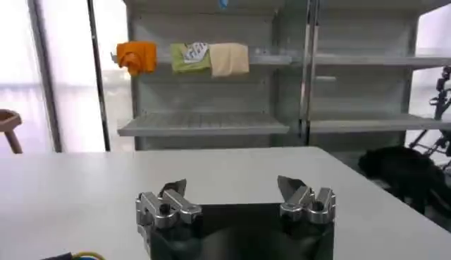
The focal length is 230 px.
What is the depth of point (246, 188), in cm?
46.8
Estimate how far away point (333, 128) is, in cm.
130.6
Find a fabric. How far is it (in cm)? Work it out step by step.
Position in the image: (229, 54)
Opposite edges: (211, 60), (248, 58)
Span in the image = √((248 − 211)² + (60 − 58)²) = 37 px
Actual span ≈ 18.7 cm
Distance from the camera = focal length × actual span ÷ span in the image = 230 × 18.7 ÷ 37 = 116.2 cm
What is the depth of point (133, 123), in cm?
130.1
